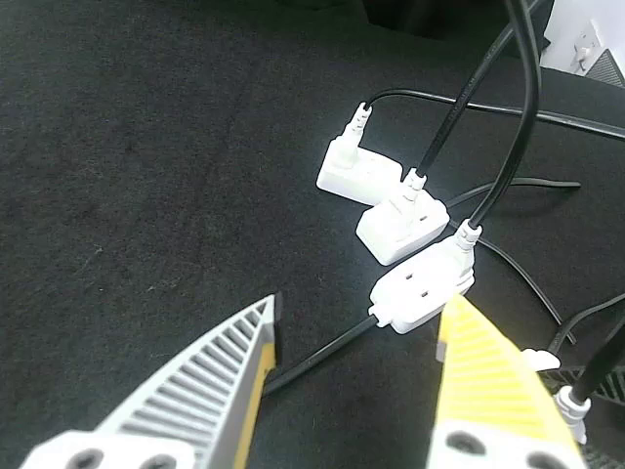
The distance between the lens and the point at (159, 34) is 339 millimetres.
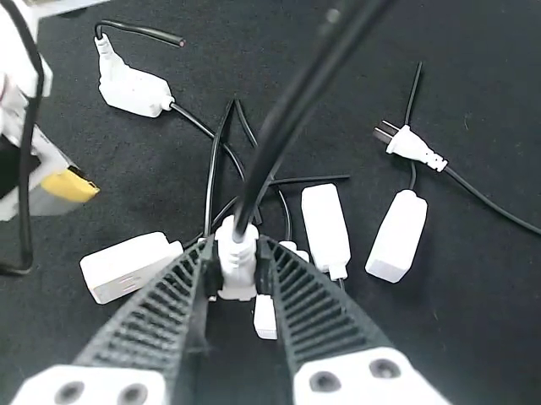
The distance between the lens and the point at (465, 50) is 316 millimetres.
